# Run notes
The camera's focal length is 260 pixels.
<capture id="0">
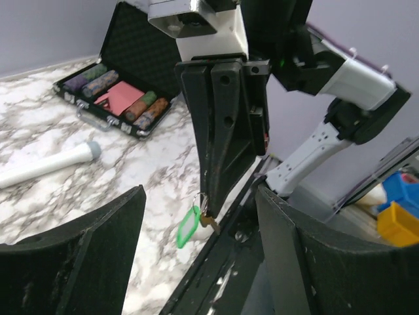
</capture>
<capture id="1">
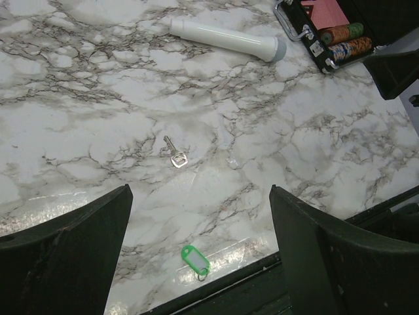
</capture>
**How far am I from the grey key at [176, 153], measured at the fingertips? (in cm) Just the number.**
25.2

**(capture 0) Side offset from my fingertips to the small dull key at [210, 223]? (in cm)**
right 0.6

